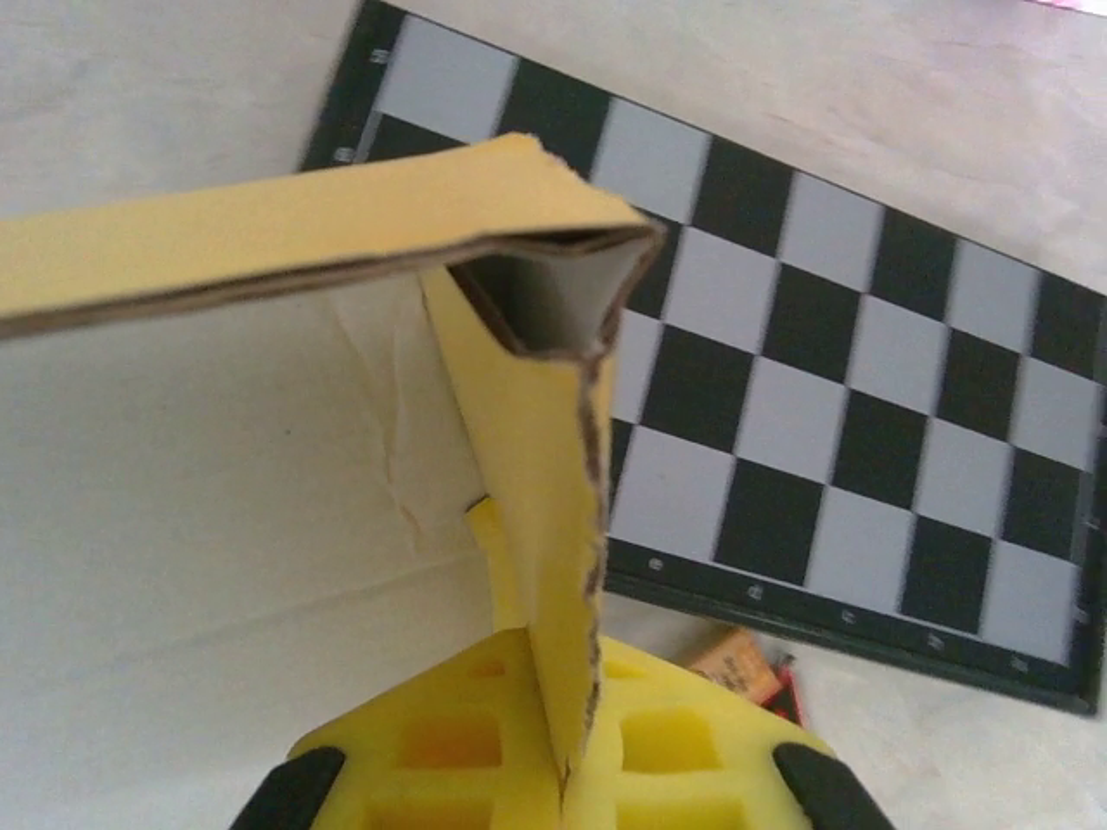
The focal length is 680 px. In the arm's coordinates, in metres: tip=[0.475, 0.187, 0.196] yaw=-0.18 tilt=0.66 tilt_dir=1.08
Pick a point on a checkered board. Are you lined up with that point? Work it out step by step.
Checkered board: at (858, 396)
Going straight down, the gripper lands at: (450, 586)
Gap right in the picture ≈ 0.154 m
Gap up in the picture ≈ 0.071 m
Picture right, in the arm's axes = (cos(yaw), sin(yaw)) = (cos(-0.18), sin(-0.18)) = (0.984, -0.179)
Picture up, in the arm's axes = (-sin(yaw), cos(yaw)) = (0.179, 0.984)
Move = gap right * picture right + gap up * picture up = 0.154 * (0.984, -0.179) + 0.071 * (0.179, 0.984) = (0.164, 0.042) m
Goal = tip + move = (0.475, 0.187) + (0.164, 0.042) = (0.639, 0.229) m
Length of the move = sqrt(0.164^2 + 0.042^2) = 0.169 m
Lined up (within 0.02 m)? 0.169 >= 0.02, so no
